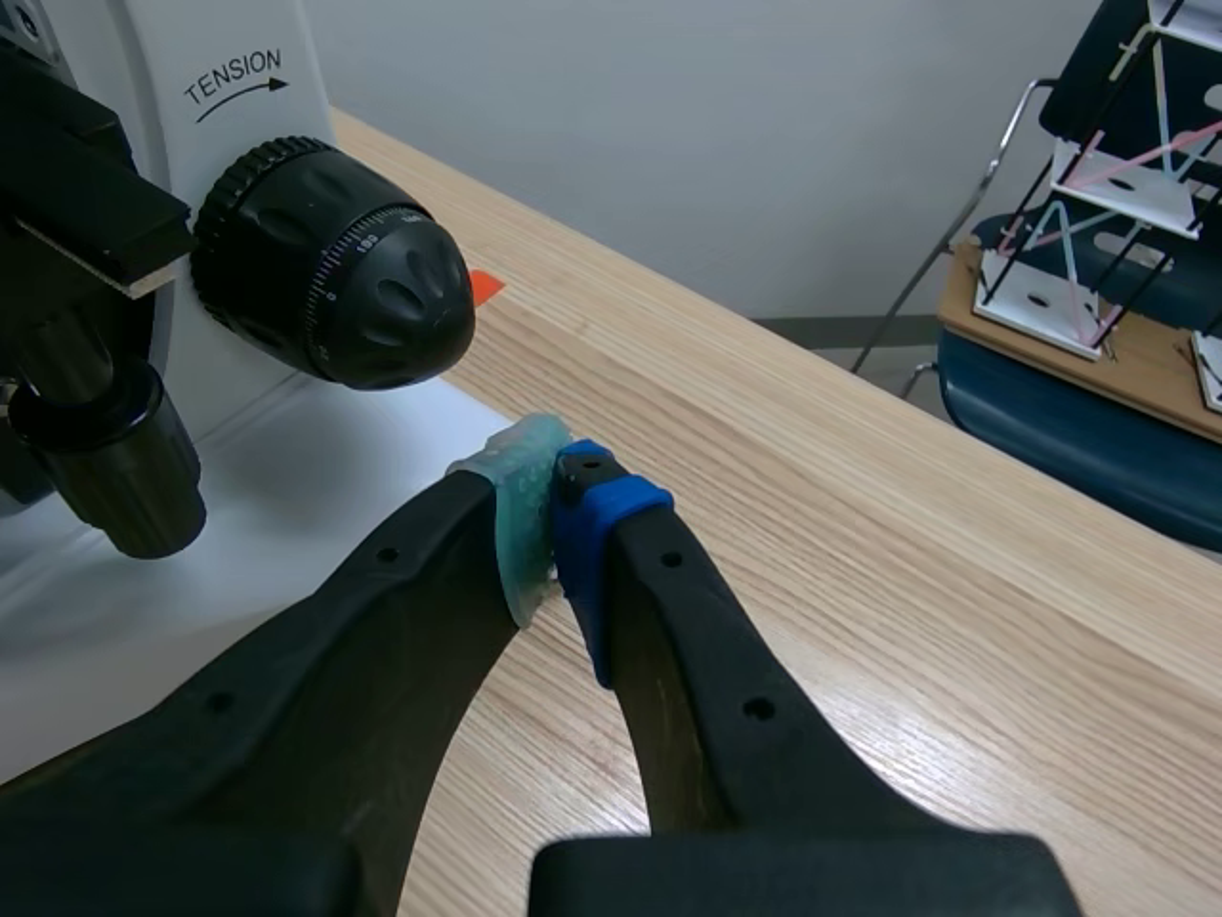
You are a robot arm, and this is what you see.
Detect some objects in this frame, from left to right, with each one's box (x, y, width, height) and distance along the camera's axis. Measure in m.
- white sewing machine: [0, 0, 504, 781], 0.217 m
- brown wooden board: [336, 115, 886, 802], 0.293 m
- orange paper piece: [470, 271, 36, 37], 0.385 m
- blue chair: [853, 0, 369, 552], 0.807 m
- brown wooden board: [939, 243, 283, 200], 0.882 m

